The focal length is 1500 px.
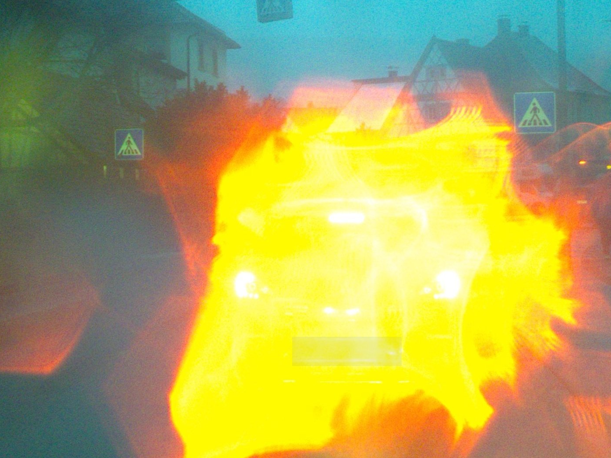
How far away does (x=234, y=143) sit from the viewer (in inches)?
1443

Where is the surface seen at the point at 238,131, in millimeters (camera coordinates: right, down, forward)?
(-1989, -2910, 44803)

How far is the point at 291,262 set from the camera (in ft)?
31.2

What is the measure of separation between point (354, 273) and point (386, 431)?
3.27ft

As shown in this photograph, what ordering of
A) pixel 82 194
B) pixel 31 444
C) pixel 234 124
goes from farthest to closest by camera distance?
pixel 82 194
pixel 234 124
pixel 31 444

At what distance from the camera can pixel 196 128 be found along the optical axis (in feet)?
120

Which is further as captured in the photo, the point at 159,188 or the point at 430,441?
the point at 159,188

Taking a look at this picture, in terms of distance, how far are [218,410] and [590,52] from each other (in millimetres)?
18988

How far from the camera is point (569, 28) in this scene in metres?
27.0

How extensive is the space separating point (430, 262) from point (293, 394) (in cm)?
120

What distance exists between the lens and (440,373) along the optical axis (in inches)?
368

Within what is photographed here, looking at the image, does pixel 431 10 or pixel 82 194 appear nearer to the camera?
pixel 431 10

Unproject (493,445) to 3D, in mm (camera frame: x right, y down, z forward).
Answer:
(1147, 1308, 9177)

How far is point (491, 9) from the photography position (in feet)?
89.5

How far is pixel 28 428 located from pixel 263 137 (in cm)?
3567

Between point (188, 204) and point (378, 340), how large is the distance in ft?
115

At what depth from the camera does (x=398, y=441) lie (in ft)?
30.3

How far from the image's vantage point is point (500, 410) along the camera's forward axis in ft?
32.9

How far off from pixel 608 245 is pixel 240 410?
1857cm

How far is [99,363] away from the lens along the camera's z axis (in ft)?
120

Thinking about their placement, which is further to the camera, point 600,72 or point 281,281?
point 600,72

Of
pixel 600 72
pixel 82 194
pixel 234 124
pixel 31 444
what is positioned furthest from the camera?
pixel 82 194

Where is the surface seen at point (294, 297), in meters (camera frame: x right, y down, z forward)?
(-0.07, 0.43, 9.47)
